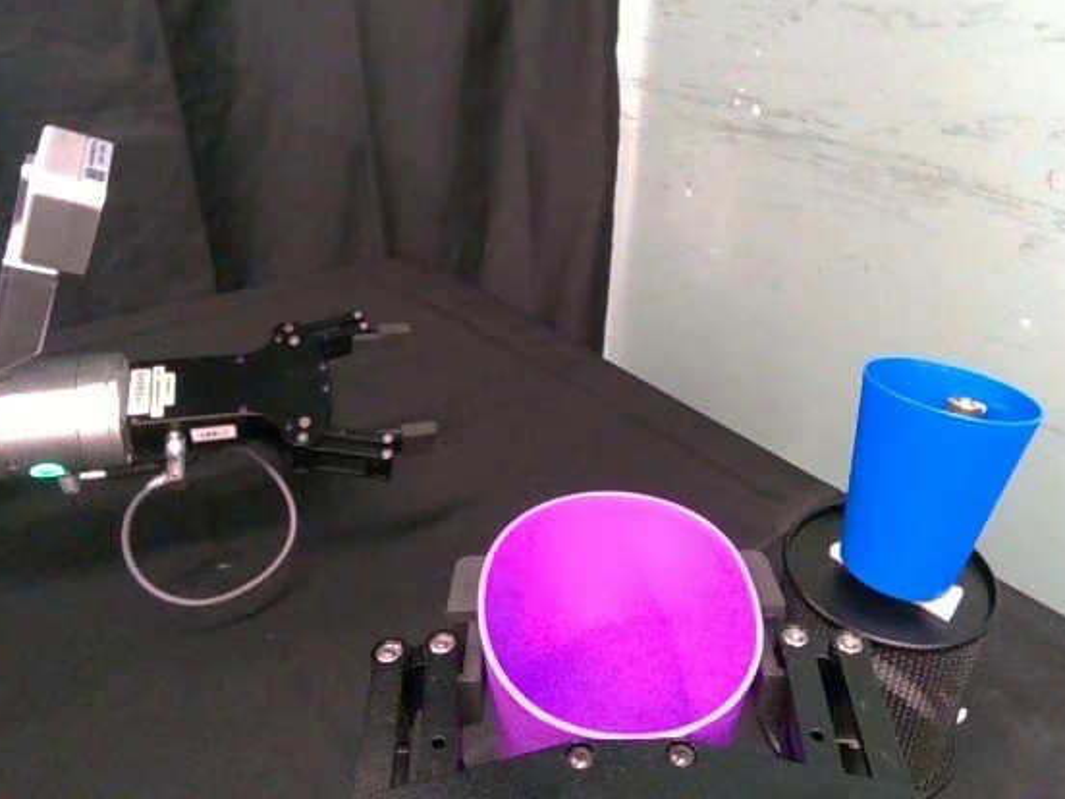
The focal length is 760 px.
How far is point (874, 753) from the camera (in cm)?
11.8
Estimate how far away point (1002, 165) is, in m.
0.652
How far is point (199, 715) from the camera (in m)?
0.355
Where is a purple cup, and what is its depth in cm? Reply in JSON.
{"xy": [618, 605], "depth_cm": 16.5}
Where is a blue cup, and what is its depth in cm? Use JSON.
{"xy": [944, 433], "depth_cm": 26.3}
